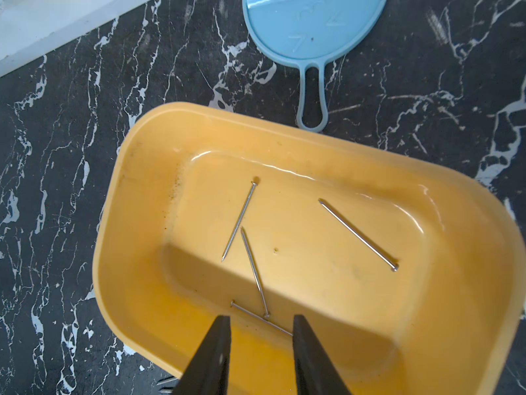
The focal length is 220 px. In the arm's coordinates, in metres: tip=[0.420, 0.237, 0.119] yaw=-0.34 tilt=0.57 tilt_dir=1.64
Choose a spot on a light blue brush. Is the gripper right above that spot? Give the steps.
Light blue brush: at (313, 30)
Where the gripper would land: (290, 268)
Gap right in the image: about 0.020 m
Gap up in the image: about 0.195 m
Image right, in the arm's axes = (cos(yaw), sin(yaw)) = (cos(-0.34), sin(-0.34)) = (0.943, -0.333)
Image up, in the arm's axes = (-sin(yaw), cos(yaw)) = (0.333, 0.943)
Move = gap right * image right + gap up * image up = 0.020 * (0.943, -0.333) + 0.195 * (0.333, 0.943) = (0.084, 0.177) m
Goal = tip + move = (0.420, 0.237) + (0.084, 0.177) = (0.504, 0.414) m
Distance to move = sqrt(0.084^2 + 0.177^2) = 0.196 m
Lined up (within 0.02 m)? 0.196 >= 0.02, so no
